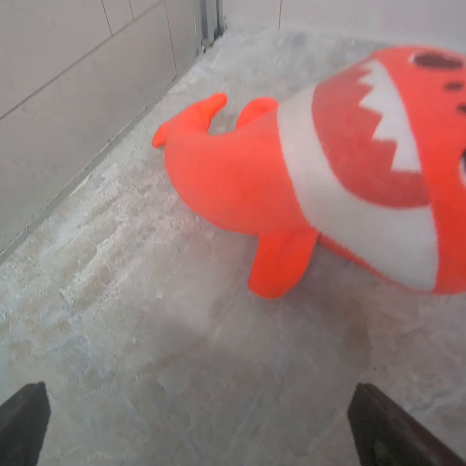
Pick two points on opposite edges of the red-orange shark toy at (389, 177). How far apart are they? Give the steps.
Real span ≈ 10.1 cm
Endpoints: (387, 49), (392, 280)
Span in the image = √((392 - 387)² + (280 - 49)²) = 231 px
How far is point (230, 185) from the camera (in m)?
0.17
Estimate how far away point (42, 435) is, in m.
0.09
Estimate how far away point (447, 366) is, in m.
0.15
